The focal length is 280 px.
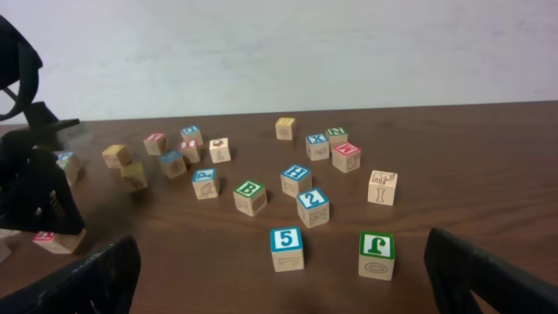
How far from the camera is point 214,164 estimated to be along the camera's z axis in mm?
467

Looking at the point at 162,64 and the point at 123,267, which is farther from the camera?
the point at 162,64

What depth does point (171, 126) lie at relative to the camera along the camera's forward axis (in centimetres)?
62.1

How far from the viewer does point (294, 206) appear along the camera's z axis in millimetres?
360

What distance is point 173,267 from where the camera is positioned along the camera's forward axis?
300 millimetres

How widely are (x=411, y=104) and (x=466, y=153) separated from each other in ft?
0.625

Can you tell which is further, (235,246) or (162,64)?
(162,64)

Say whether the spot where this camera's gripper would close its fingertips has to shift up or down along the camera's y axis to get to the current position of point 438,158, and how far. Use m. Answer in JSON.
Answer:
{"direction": "up", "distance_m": 0.030}

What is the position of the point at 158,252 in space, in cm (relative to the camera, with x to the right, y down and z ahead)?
(-13.4, 11.1, 32.1)

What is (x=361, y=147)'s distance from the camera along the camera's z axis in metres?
0.464

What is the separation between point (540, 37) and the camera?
48.7 cm

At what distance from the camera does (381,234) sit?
0.881 ft

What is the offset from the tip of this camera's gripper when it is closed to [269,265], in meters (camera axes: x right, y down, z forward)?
(-0.006, 0.078, 0.193)

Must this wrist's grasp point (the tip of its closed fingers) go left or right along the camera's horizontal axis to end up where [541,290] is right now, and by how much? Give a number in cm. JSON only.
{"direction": "right", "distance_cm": 5.4}

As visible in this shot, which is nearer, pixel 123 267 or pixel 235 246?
pixel 123 267

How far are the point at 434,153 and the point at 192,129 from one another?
0.408 meters

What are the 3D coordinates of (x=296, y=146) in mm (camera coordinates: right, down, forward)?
(35, -14, 485)

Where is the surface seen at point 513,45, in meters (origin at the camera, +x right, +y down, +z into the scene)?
(0.421, -0.194, 0.498)

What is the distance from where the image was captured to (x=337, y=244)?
0.987 ft

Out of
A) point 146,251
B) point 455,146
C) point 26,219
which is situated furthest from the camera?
point 455,146

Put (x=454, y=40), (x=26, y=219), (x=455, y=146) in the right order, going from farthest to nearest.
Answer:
(x=454, y=40), (x=455, y=146), (x=26, y=219)

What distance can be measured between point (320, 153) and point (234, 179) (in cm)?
13.7

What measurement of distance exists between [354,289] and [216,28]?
511 mm

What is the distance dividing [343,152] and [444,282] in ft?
1.049

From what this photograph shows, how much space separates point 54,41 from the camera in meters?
0.615

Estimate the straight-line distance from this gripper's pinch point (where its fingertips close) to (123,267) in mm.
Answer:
46

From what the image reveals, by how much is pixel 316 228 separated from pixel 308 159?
0.148 metres
